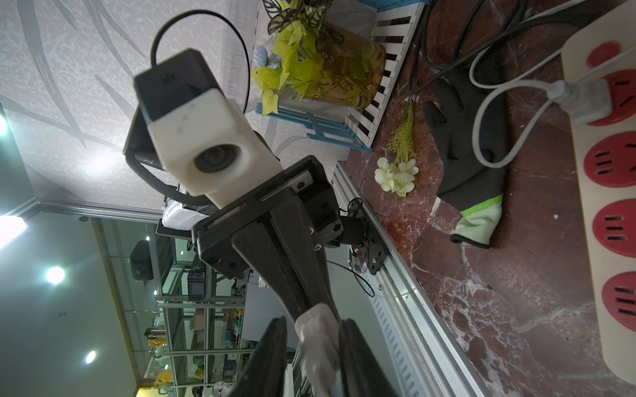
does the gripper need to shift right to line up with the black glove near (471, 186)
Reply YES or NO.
YES
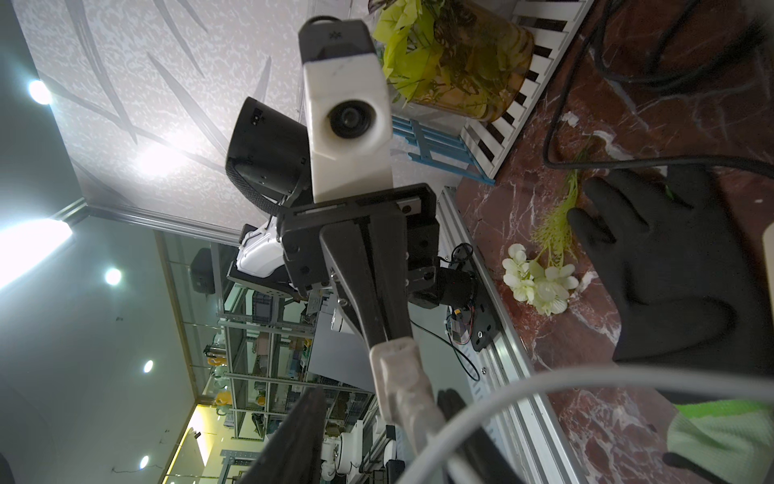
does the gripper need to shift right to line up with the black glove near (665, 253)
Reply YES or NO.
YES
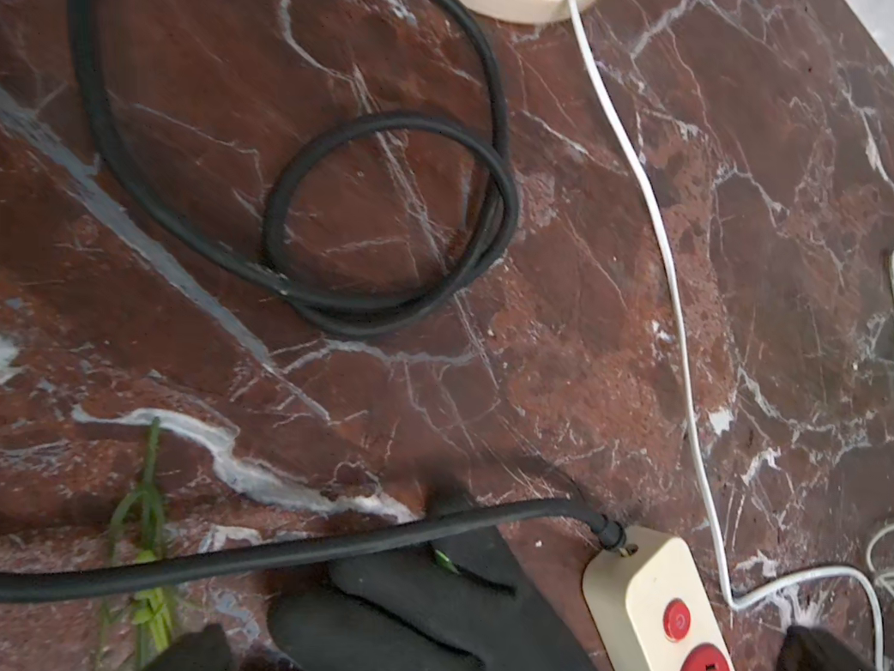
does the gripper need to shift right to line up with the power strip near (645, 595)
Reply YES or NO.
YES
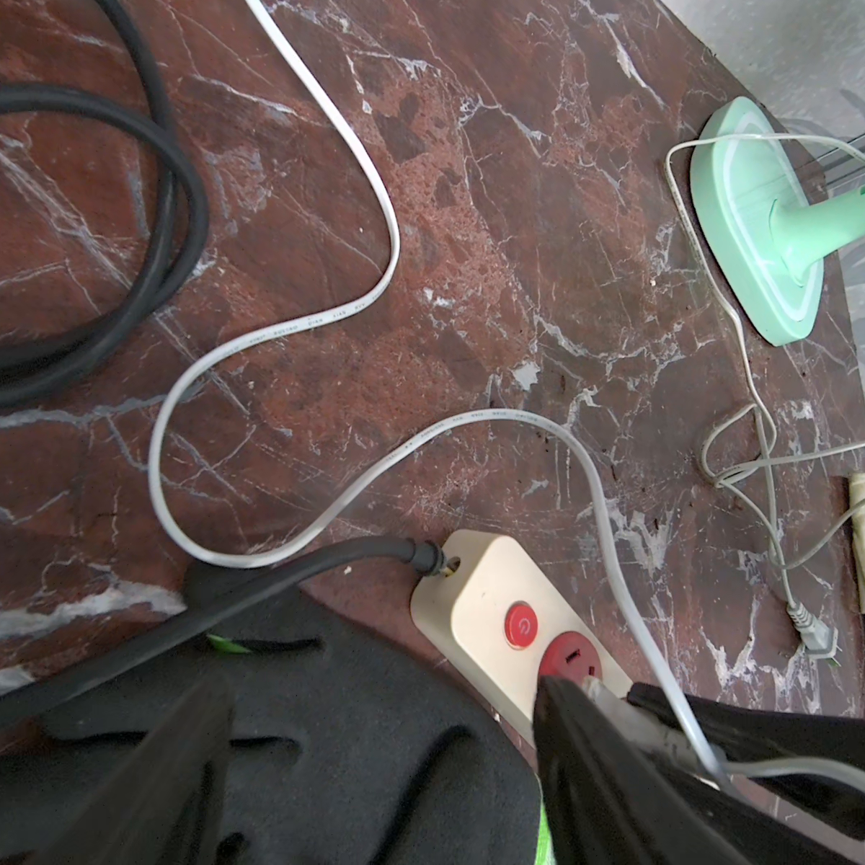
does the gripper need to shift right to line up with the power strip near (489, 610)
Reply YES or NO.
YES
